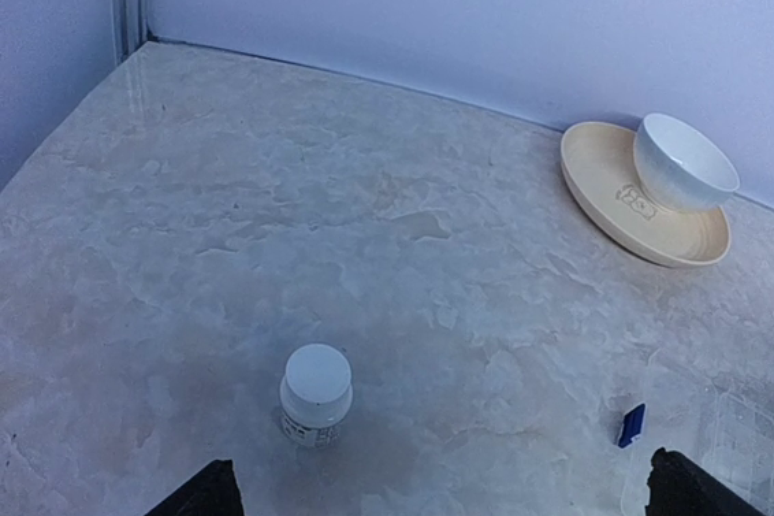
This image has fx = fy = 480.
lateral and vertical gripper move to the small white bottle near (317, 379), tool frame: left 51 mm / down 47 mm
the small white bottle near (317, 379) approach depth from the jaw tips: 88 mm
